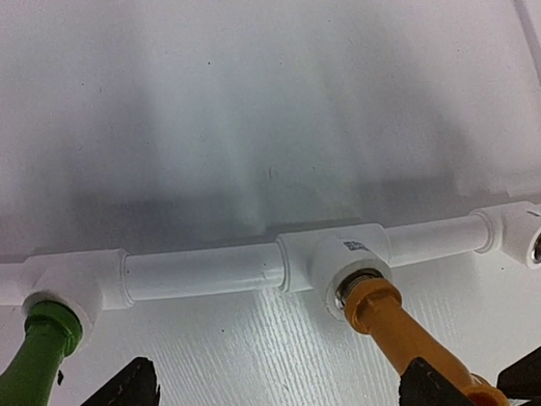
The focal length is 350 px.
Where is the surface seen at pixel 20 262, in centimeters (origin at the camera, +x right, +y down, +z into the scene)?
(-16.2, 3.9, 18.8)

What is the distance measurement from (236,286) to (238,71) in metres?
0.137

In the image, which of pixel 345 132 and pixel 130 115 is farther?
pixel 345 132

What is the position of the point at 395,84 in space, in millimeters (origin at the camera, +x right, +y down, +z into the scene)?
(93, -88, 243)

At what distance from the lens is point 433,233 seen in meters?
0.223

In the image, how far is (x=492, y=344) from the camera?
24.4 cm

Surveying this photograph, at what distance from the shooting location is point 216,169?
0.215 metres

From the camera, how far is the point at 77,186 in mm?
199

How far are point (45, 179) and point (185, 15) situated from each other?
145 millimetres

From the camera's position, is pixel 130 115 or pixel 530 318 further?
pixel 530 318

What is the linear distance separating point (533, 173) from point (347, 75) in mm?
202

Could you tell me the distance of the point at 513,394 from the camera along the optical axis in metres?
0.113

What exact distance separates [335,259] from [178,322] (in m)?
0.105

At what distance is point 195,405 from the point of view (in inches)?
7.89

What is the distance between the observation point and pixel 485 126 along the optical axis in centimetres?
25.7

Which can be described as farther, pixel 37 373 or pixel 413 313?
pixel 413 313

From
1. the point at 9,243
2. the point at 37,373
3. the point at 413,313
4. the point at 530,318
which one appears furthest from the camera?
the point at 530,318

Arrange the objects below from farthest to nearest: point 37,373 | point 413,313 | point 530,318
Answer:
point 530,318, point 413,313, point 37,373

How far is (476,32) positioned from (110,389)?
0.365 meters

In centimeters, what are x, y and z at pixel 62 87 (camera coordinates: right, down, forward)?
(-14.0, -7.6, 20.1)

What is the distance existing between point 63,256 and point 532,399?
0.238 meters

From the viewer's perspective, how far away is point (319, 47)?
0.769 feet

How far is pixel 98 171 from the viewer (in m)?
0.202
